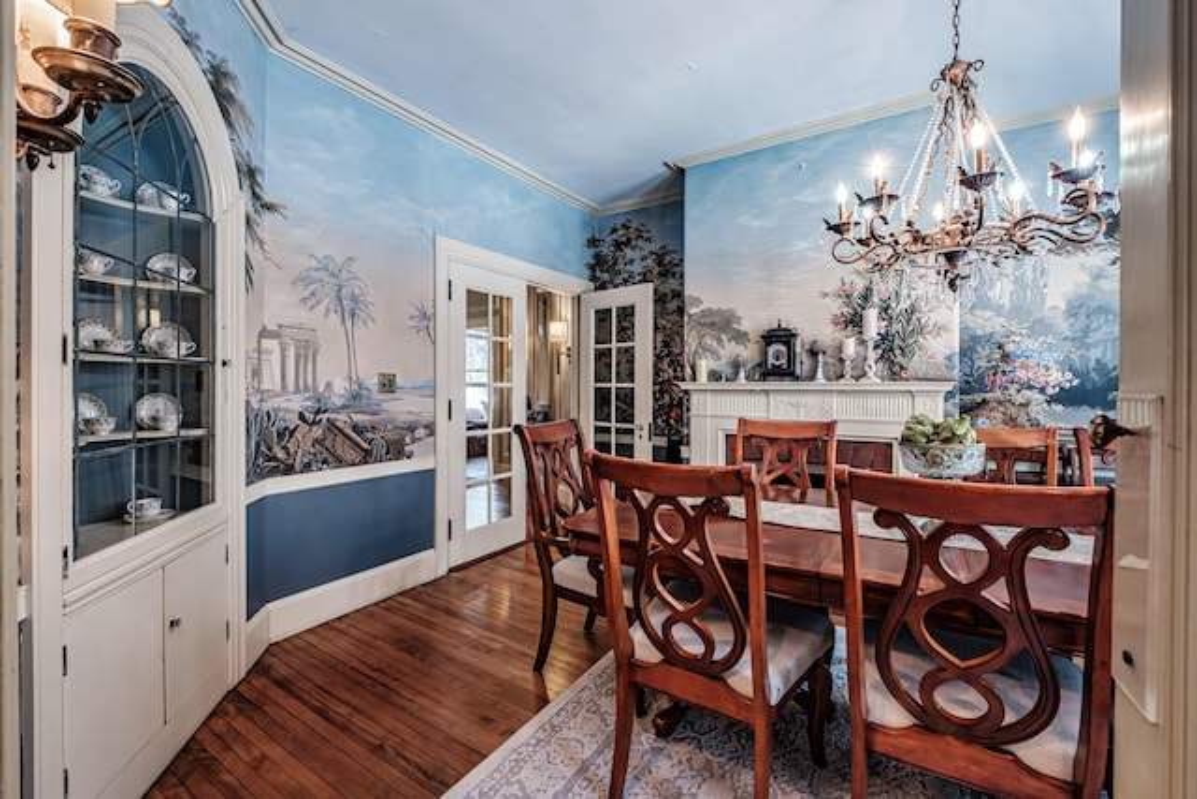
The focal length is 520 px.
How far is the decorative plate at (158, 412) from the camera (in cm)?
177.6
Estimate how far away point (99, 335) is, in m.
1.527
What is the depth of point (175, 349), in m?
1.832
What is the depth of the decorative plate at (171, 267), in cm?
181.6
